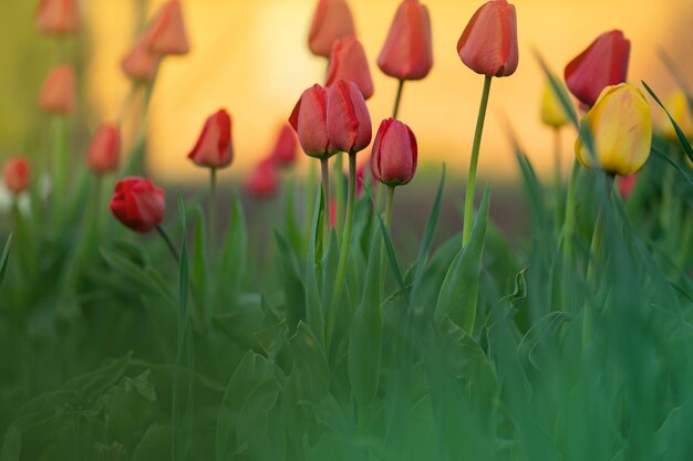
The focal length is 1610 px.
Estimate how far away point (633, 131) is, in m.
1.061
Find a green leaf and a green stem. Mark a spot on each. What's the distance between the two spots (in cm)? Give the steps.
Green leaf: pixel (465, 276), depth ≈ 110.8 cm
Green stem: pixel (344, 244), depth ≈ 110.1 cm
Gap across the image ≈ 8.6 cm
Depth gap = 110.8 - 110.1 = 0.7 cm
Total distance = sqrt(gap across the image^2 + depth gap^2) = sqrt(8.6^2 + 0.7^2) = 8.6 cm
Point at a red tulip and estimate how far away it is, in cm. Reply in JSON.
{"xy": [599, 66], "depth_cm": 115.4}
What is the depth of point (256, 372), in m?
1.103
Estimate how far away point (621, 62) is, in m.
1.157
